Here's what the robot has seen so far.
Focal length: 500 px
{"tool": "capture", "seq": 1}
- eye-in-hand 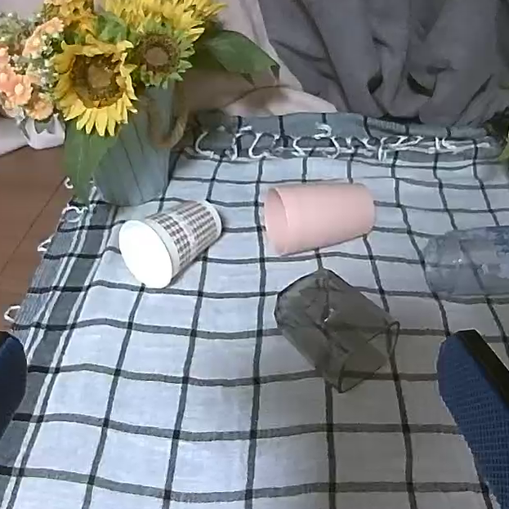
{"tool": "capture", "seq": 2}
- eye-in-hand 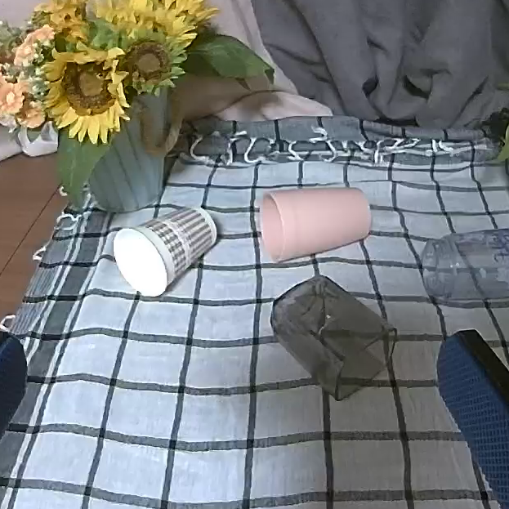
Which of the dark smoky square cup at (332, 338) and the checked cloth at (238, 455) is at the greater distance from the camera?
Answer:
The dark smoky square cup is the more distant one.
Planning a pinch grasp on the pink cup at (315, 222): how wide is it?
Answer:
My estimate is 2.7 in.
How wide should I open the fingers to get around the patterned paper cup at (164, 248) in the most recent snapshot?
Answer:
About 2.5 in across.
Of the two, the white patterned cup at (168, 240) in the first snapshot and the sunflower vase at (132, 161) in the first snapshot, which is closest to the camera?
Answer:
The white patterned cup is nearer the lens.
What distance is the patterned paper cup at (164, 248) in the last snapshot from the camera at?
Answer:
I'd estimate 18.7 in.
